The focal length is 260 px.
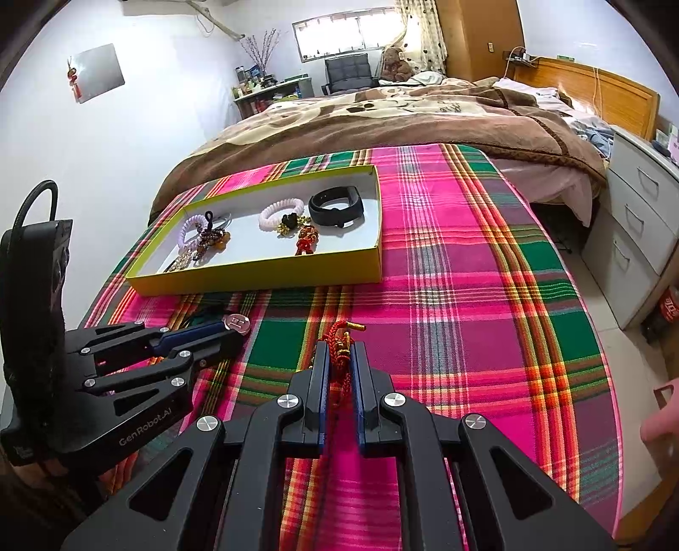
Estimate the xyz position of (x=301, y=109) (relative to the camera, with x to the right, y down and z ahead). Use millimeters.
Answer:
(-191, -934, 1152)

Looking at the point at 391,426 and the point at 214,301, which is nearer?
the point at 391,426

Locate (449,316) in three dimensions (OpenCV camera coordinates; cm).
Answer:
(7.3, 2.1, 15.9)

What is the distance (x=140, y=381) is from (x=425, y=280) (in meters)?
0.193

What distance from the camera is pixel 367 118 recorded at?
2.543 feet

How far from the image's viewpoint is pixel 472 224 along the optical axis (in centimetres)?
21.5

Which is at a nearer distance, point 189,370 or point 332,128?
point 189,370

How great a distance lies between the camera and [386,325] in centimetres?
16.5

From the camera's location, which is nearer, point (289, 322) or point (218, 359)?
point (218, 359)

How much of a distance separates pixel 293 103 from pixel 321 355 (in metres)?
1.857

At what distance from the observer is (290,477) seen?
10.9cm

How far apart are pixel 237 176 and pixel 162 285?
0.304m

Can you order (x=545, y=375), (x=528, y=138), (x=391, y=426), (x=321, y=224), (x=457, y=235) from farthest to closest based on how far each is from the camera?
(x=528, y=138) → (x=321, y=224) → (x=457, y=235) → (x=545, y=375) → (x=391, y=426)

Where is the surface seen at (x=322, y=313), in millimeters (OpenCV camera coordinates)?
(-10, 20, 182)

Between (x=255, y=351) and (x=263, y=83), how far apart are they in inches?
116.92

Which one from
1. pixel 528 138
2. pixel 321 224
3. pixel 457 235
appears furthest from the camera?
pixel 528 138

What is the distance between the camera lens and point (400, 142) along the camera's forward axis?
2.050 feet

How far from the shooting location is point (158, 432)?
0.082 m

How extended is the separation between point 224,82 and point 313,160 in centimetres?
258.9

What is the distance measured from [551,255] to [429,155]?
245 mm

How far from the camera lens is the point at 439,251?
7.82 inches

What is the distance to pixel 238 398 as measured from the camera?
0.148 m

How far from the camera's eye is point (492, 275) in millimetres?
171
